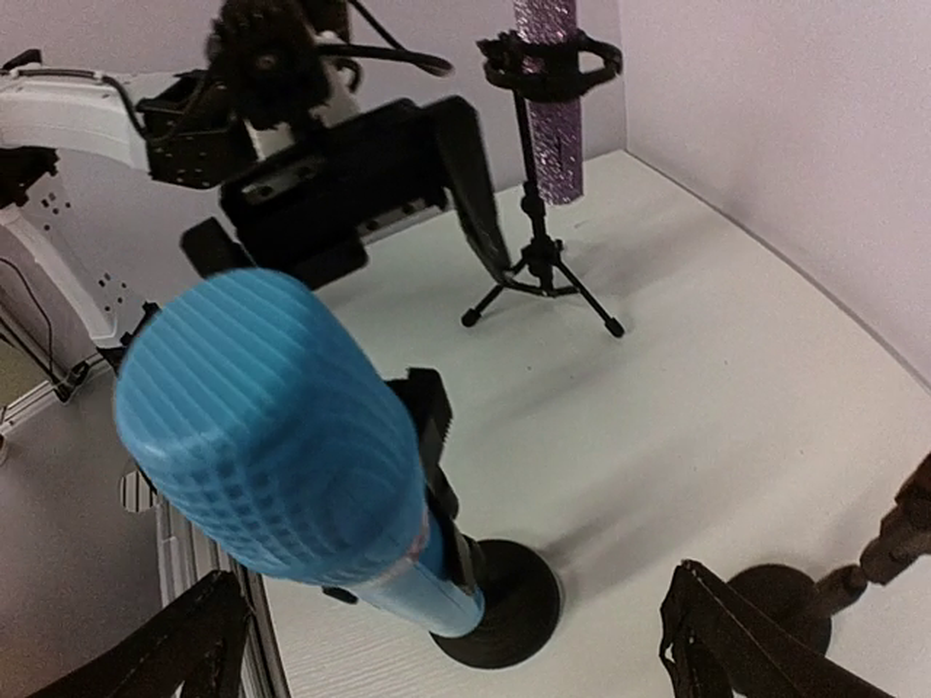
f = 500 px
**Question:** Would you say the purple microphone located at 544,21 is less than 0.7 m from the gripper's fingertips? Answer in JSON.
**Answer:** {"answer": true}

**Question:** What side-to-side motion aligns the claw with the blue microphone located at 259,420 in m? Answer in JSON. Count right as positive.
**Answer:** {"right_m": -0.023}

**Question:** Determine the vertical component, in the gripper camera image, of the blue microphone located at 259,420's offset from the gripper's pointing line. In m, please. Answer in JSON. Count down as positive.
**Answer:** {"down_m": -0.055}

